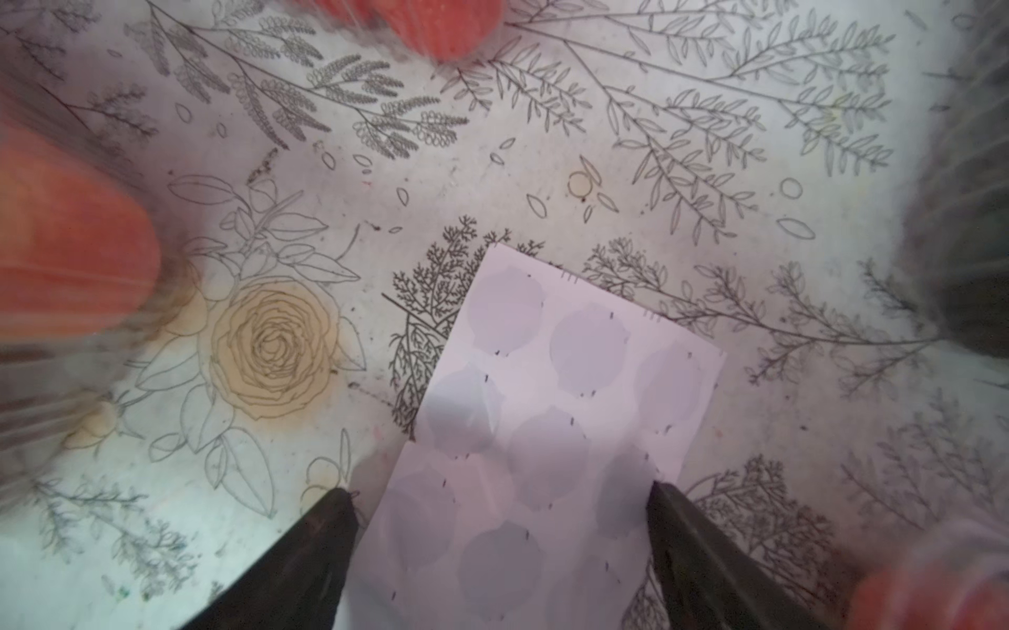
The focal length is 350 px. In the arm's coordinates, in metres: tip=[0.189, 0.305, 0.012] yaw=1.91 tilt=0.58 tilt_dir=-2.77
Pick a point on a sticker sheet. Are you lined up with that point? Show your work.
Sticker sheet: pixel (545, 408)
Spot straight below the gripper: (501, 502)
Gap right in the image ≈ 0.012 m
Gap up in the image ≈ 0.024 m
Image right, in the arm's axes = (cos(yaw), sin(yaw)) = (cos(1.91), sin(1.91)) = (-0.333, 0.943)
Image up, in the arm's axes = (-sin(yaw), cos(yaw)) = (-0.943, -0.333)
Move = gap right × image right + gap up × image up = 0.012 × (-0.333, 0.943) + 0.024 × (-0.943, -0.333) = (-0.027, 0.003) m
Goal = tip + move = (0.189, 0.305) + (-0.027, 0.003) = (0.162, 0.308) m
Length of the move = √((-0.027)² + 0.003²) = 0.027 m
Lined up (within 0.02 m)? 0.027 ≥ 0.02, so no
